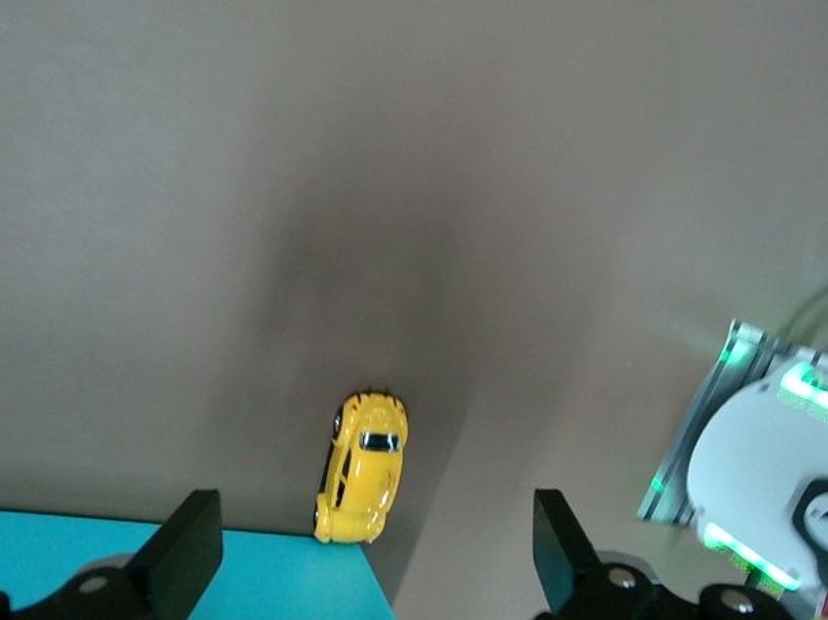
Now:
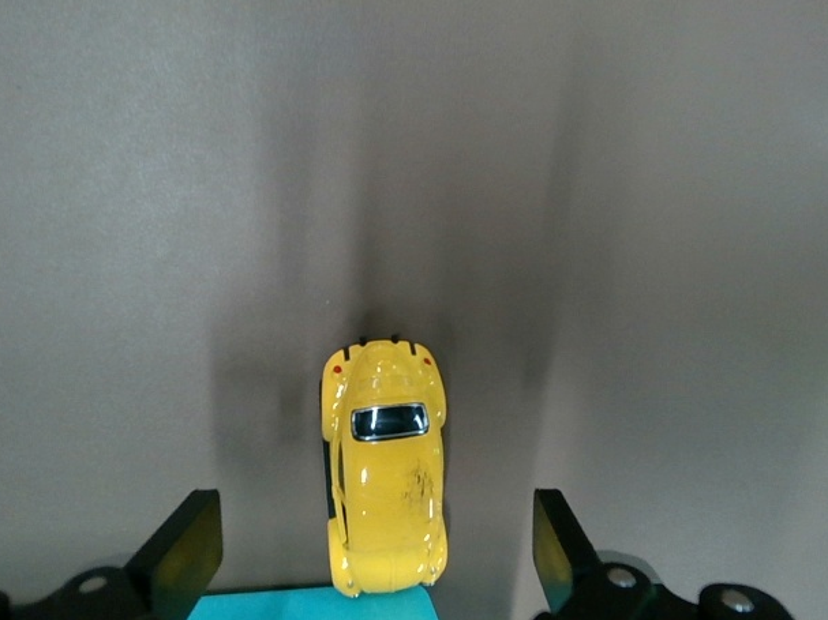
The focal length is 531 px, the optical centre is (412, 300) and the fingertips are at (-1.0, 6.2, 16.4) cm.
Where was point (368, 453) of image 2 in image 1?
[363, 457]
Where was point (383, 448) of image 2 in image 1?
[374, 456]
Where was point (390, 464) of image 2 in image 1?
[374, 465]
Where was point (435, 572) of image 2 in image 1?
[375, 534]
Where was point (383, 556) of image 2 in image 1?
[353, 519]
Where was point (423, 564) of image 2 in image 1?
[369, 528]
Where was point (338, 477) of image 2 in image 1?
[342, 468]
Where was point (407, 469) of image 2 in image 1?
[384, 469]
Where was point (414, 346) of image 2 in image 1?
[395, 400]
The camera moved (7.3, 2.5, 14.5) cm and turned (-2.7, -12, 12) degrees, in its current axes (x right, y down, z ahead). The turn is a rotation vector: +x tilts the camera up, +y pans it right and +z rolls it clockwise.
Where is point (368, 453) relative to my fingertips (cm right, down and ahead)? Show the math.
In image 1: (363, 457)
Lens distortion: small
Without the rotation = (363, 457) rotated by (2.7, 12, -12) degrees = (505, 427)
Shift in x = 505 − 368 = 137 px
Pixels from centre = 505 − 412 = 93 px
Depth = (focal length × move right − pixels from centre × move ahead) ÷ shift = (531 × 7.3 − 93 × 14.5) ÷ 137 = (3876.3 − 1348.5) ÷ 137 = 2527.8 ÷ 137 = 18.5 cm
Right of the camera = (x − centre x) × depth ÷ focal length = (368 − 412) × 18.5 ÷ 531 = -1.5 cm
Down from the camera = (y − centre y) × depth ÷ focal length = (453 − 300) × 18.5 ÷ 531 = 5.3 cm
Offset = (right, down, depth) − fingertips = (-1.5, 5.3, 18.5) − (-1.0, 6.2, 16.4) = (-0.5, -0.9, 2.1) cm
If I closed now, would that point be between the fingertips? no
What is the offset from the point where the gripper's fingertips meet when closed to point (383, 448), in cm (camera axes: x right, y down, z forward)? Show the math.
In image 1: (374, 456)
Lens distortion: small
Without the rotation = (374, 456) rotated by (2.7, 12, -12) degrees = (516, 424)
Shift in x = 516 − 383 = 133 px
Pixels from centre = 516 − 412 = 104 px
Depth = (focal length × move right − pixels from centre × move ahead) ÷ shift = (531 × 7.3 − 104 × 14.5) ÷ 133 = (3876.3 − 1508) ÷ 133 = 2368.3 ÷ 133 = 17.8 cm
Right of the camera = (x − centre x) × depth ÷ focal length = (383 − 412) × 17.8 ÷ 531 = -1.0 cm
Down from the camera = (y − centre y) × depth ÷ focal length = (448 − 300) × 17.8 ÷ 531 = 5.0 cm
Offset = (right, down, depth) − fingertips = (-1.0, 5.0, 17.8) − (-1.0, 6.2, 16.4) = (0.0, -1.2, 1.4) cm
If I closed now, would that point be between the fingertips? maybe
